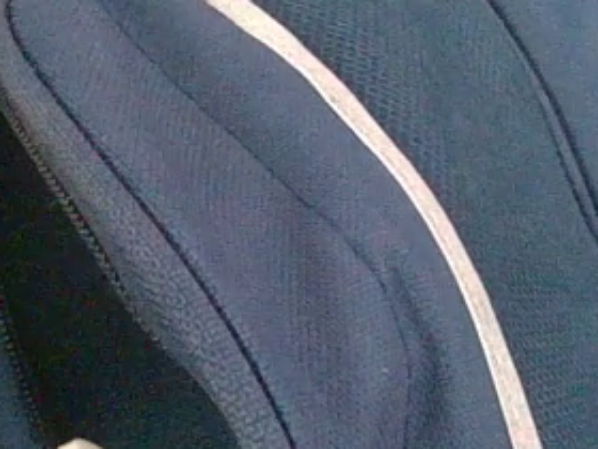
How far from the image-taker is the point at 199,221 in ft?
0.355

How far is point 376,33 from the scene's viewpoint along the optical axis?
19.2cm

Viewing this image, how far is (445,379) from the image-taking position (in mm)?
156

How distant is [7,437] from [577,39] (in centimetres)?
18.3

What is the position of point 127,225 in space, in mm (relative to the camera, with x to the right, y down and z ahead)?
(-20, 0, 100)

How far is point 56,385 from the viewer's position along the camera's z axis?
0.194m

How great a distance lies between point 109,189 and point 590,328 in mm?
144

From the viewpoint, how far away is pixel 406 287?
0.155 m

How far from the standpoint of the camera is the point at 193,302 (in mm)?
94

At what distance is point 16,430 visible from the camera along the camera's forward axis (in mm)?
172

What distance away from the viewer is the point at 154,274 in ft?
0.316

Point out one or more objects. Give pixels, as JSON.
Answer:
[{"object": "bag", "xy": [325, 137]}]

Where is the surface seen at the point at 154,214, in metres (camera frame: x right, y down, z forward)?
(-0.018, -0.001, 0.102)
